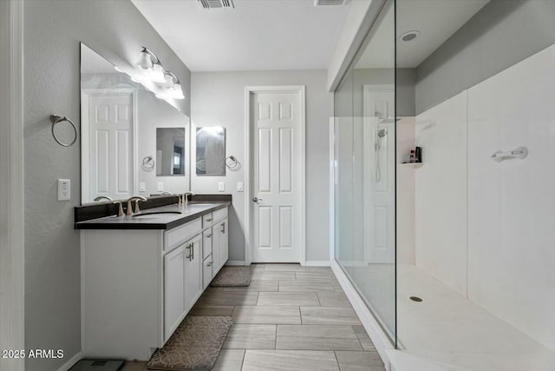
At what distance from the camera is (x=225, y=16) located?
2.44m

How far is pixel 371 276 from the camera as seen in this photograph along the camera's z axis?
206cm

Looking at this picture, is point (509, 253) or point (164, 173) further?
point (164, 173)

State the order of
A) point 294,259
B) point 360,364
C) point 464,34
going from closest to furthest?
point 360,364, point 464,34, point 294,259

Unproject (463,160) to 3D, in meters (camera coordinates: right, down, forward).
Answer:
(1.76, -0.24, 2.52)

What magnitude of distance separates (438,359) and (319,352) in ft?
2.29

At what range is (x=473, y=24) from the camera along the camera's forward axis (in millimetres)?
2400

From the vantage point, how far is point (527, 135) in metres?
1.80

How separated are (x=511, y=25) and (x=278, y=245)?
10.2 feet

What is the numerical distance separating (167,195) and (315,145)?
193 centimetres

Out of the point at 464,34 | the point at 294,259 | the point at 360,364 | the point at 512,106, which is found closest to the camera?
the point at 360,364

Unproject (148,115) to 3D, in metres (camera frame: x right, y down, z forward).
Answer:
(-1.19, -0.64, 2.46)

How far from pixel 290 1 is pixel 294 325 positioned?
103 inches

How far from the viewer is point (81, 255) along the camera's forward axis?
161cm

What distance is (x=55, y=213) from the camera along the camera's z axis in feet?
4.79

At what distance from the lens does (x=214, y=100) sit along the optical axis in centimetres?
359

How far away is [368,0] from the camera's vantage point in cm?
183

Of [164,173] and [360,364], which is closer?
[360,364]

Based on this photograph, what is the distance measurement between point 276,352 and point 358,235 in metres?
1.19

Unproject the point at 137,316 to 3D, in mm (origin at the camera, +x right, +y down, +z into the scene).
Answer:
(-840, 786, 1591)

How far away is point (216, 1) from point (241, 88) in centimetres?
142

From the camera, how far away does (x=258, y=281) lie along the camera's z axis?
2959 mm

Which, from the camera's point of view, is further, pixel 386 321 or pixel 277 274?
pixel 277 274
